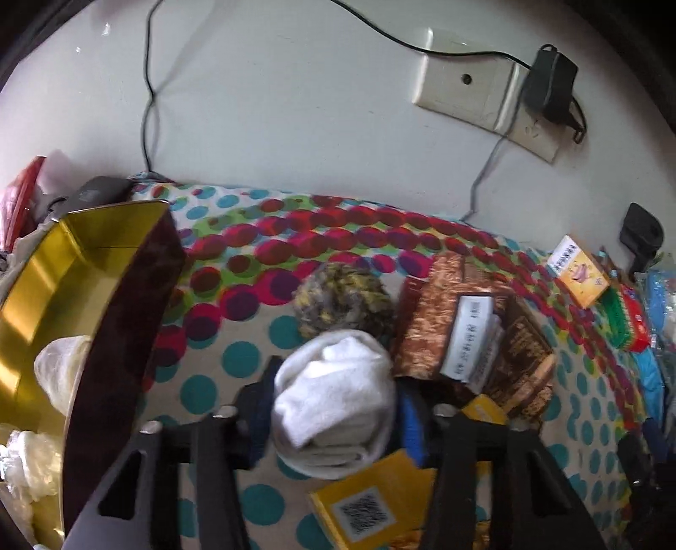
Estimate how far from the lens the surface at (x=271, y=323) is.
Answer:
16.6 centimetres
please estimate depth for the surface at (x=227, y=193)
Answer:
25.8 centimetres
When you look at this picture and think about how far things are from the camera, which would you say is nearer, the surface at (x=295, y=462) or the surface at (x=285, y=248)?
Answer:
the surface at (x=295, y=462)
